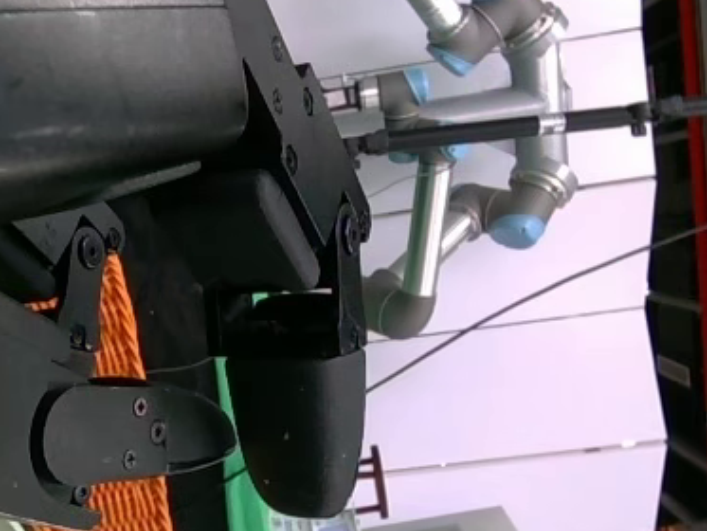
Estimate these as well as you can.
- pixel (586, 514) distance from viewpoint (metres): 2.3
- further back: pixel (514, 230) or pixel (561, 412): pixel (561, 412)
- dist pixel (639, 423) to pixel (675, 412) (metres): 3.2
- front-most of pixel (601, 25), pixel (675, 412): pixel (601, 25)
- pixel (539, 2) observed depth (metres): 1.8
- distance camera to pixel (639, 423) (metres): 2.2
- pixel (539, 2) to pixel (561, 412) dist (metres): 1.1
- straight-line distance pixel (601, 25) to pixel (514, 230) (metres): 0.7
